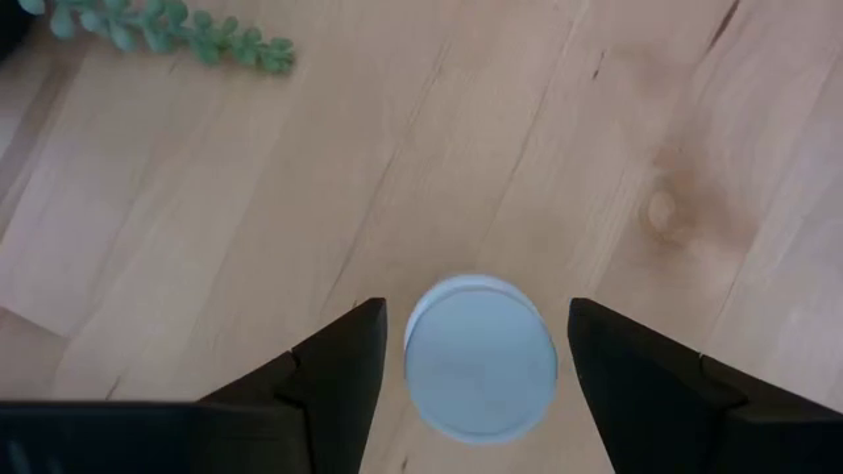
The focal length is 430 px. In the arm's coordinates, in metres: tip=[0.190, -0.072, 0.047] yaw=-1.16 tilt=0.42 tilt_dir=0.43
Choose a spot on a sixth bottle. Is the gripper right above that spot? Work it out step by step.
Sixth bottle: pixel (477, 356)
Where the gripper would land: (464, 315)
Gap right in the picture ≈ 0.002 m
Gap up in the picture ≈ -0.008 m
Picture right, in the arm's axes = (cos(yaw), sin(yaw)) = (cos(-1.16), sin(-1.16)) = (0.399, -0.917)
Picture up, in the arm's axes = (-sin(yaw), cos(yaw)) = (0.917, 0.399)
Move = gap right × picture right + gap up × picture up = 0.002 × (0.399, -0.917) + (-0.008) × (0.917, 0.399) = (-0.007, -0.005) m
Goal = tip + move = (0.190, -0.072) + (-0.007, -0.005) = (0.183, -0.077) m
Length of the move = √((-0.007)² + (-0.005)²) = 0.009 m
Lined up (within 0.02 m)? 0.009 < 0.02, so yes
